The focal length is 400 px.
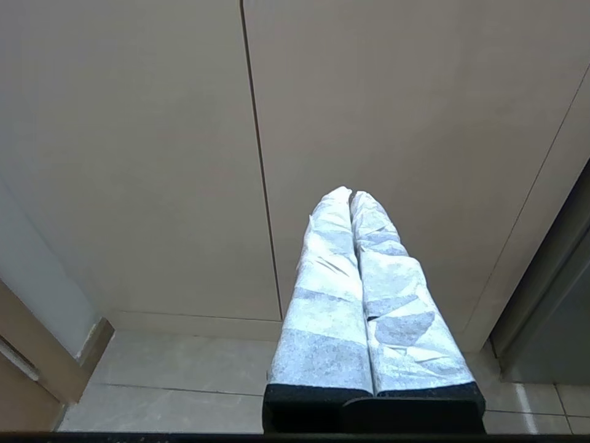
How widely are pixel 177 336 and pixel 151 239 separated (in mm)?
393

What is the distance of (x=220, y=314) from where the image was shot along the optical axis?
101.8 cm

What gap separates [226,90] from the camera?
576mm

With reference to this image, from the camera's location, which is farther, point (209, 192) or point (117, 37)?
point (209, 192)

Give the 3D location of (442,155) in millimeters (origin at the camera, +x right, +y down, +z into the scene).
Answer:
(230, -104, 622)

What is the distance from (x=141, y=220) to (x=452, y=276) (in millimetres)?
635

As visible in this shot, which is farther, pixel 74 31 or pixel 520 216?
pixel 520 216

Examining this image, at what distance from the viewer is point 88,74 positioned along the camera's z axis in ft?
1.890

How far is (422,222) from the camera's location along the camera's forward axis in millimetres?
727

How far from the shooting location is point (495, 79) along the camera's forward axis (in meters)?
0.527

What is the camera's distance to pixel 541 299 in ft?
2.561

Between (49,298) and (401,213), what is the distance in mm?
753

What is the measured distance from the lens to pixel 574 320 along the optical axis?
761 mm

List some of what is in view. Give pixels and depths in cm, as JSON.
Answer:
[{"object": "tiled floor", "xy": [185, 393], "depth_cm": 100.6}]

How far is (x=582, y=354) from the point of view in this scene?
0.850 metres

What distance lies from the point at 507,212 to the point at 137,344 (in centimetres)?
96.3

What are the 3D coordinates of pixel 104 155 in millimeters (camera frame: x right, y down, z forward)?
(-314, -110, 680)

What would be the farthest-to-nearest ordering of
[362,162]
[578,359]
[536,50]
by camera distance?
[578,359]
[362,162]
[536,50]
